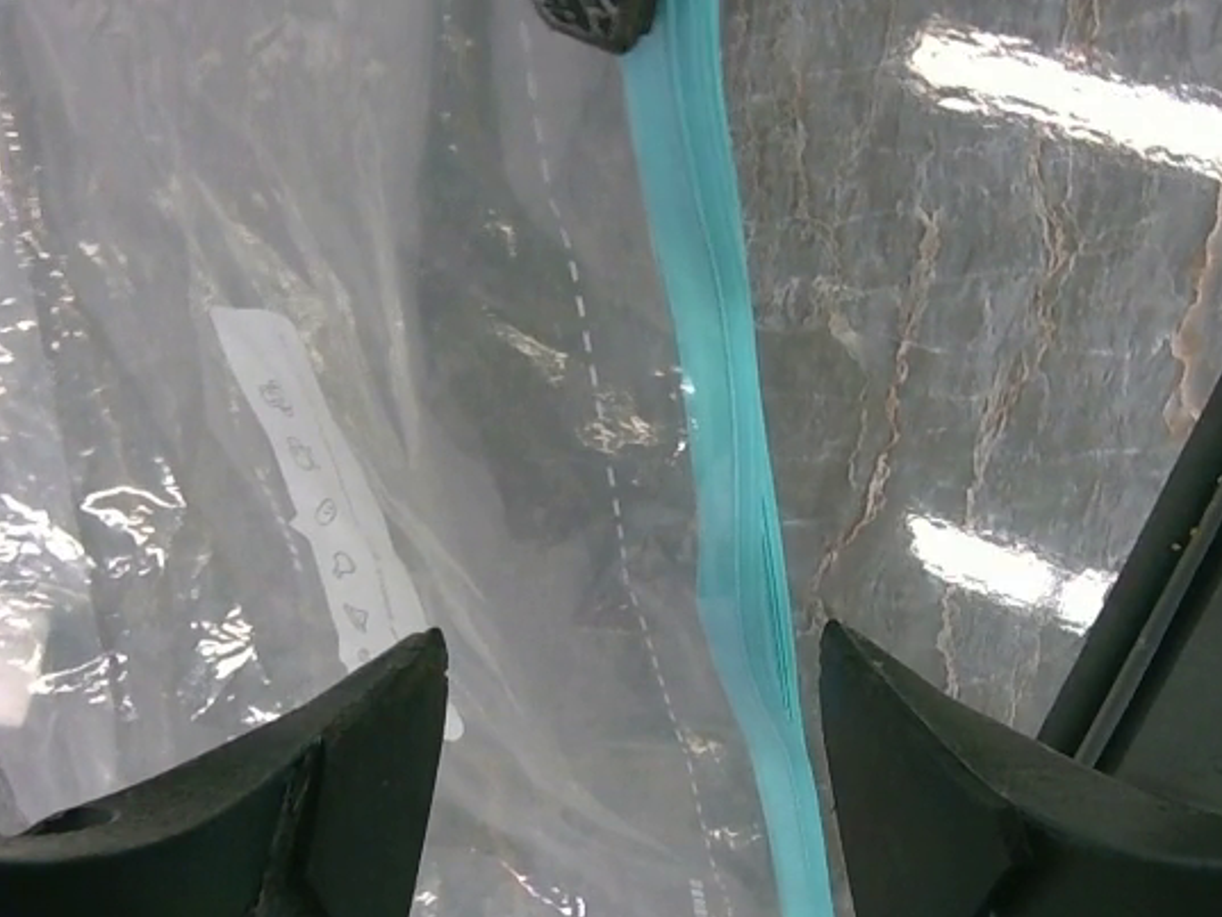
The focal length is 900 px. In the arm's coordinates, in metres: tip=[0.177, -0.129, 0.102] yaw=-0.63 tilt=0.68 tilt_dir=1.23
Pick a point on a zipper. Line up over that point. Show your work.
Zipper: pixel (731, 513)
Where the gripper would land: (711, 530)
Offset right in the picture ≈ 0.005 m
Offset up in the picture ≈ 0.005 m
Picture right, in the arm's axes = (cos(yaw), sin(yaw)) = (cos(-0.63), sin(-0.63)) = (0.808, -0.589)
Picture up, in the arm's axes = (-sin(yaw), cos(yaw)) = (0.589, 0.808)
Move = offset right × picture right + offset up × picture up = 0.005 × (0.808, -0.589) + 0.005 × (0.589, 0.808) = (0.007, 0.001) m
Target = tip + move = (0.177, -0.129) + (0.007, 0.001) = (0.184, -0.128) m
Length of the move = √(0.007² + 0.001²) = 0.007 m
Already lined up (within 0.02 m)? 0.007 < 0.02, so yes
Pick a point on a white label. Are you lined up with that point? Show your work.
White label: pixel (321, 524)
Where the gripper would land: (711, 530)
Offset right in the picture ≈ -0.112 m
Offset up in the picture ≈ -0.004 m
Picture right, in the arm's axes = (cos(yaw), sin(yaw)) = (cos(-0.63), sin(-0.63)) = (0.808, -0.589)
Picture up, in the arm's axes = (-sin(yaw), cos(yaw)) = (0.589, 0.808)
Move = offset right × picture right + offset up × picture up = -0.112 × (0.808, -0.589) + (-0.004) × (0.589, 0.808) = (-0.093, 0.063) m
Target = tip + move = (0.177, -0.129) + (-0.093, 0.063) = (0.084, -0.066) m
Length of the move = √((-0.093)² + 0.063²) = 0.112 m
Lined up (within 0.02 m)? 0.112 ≥ 0.02, so no
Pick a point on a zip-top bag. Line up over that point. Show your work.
Zip-top bag: pixel (312, 444)
Where the gripper would land: (711, 530)
Offset right in the picture ≈ -0.112 m
Offset up in the picture ≈ 0.020 m
Picture right, in the arm's axes = (cos(yaw), sin(yaw)) = (cos(-0.63), sin(-0.63)) = (0.808, -0.589)
Picture up, in the arm's axes = (-sin(yaw), cos(yaw)) = (0.589, 0.808)
Move = offset right × picture right + offset up × picture up = -0.112 × (0.808, -0.589) + 0.020 × (0.589, 0.808) = (-0.079, 0.082) m
Target = tip + move = (0.177, -0.129) + (-0.079, 0.082) = (0.098, -0.047) m
Length of the move = √((-0.079)² + 0.082²) = 0.114 m
Already lined up (within 0.02 m)? 0.114 ≥ 0.02, so no
